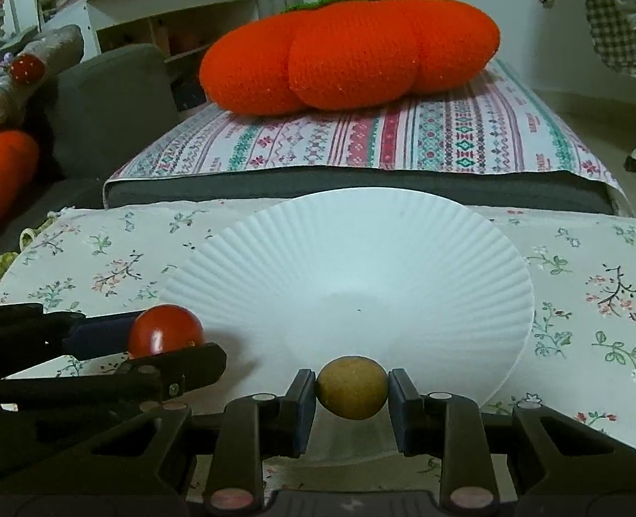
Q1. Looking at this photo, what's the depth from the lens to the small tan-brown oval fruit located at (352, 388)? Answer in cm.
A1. 12.8 centimetres.

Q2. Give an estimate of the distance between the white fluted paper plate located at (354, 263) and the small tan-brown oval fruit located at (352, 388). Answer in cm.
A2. 15.3 centimetres.

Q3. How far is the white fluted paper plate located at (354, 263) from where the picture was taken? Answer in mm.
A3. 275 millimetres.

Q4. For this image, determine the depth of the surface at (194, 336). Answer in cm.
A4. 17.3 centimetres.

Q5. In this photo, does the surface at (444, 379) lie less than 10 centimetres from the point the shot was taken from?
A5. No.

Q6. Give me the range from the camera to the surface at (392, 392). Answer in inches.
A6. 4.7 inches.

